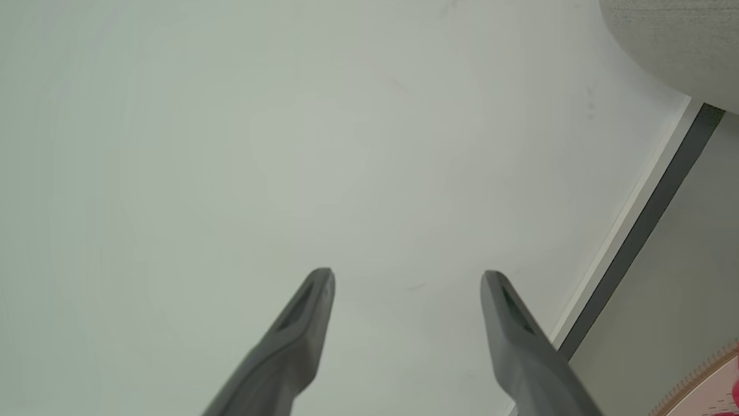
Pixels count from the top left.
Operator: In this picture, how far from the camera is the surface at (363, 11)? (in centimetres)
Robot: 49.4 cm.
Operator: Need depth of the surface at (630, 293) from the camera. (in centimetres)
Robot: 61.1 cm.
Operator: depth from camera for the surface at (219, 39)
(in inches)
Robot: 20.4 in.
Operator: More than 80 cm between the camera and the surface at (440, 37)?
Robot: No.
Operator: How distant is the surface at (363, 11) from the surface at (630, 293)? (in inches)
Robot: 24.9 in.
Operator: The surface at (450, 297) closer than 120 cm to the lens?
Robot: Yes.
